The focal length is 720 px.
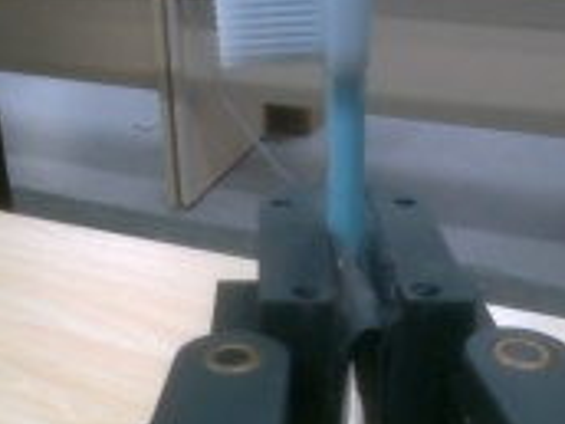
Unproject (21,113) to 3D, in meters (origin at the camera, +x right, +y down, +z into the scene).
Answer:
(-0.944, -0.357, 2.556)

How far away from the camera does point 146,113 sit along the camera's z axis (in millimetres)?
2513

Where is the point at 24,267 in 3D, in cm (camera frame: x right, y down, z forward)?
(-18.3, 3.9, 50.5)

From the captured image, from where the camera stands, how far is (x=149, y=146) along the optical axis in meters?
2.267

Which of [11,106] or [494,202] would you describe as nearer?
[494,202]

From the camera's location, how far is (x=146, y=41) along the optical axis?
168.9 centimetres

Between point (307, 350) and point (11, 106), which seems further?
point (11, 106)

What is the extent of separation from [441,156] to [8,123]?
1480mm

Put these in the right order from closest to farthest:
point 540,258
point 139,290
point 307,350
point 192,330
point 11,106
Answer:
1. point 307,350
2. point 192,330
3. point 139,290
4. point 540,258
5. point 11,106

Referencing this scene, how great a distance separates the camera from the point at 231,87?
170.1 centimetres

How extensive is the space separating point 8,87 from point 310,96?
1645 mm

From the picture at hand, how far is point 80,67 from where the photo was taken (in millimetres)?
1779

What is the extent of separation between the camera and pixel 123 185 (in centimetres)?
204.0

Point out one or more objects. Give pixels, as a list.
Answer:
- pale blue handle (339, 139)

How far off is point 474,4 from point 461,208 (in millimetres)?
627

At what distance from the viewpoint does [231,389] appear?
0.222ft

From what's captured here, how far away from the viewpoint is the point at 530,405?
0.065 m

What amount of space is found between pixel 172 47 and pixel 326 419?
5.471 feet
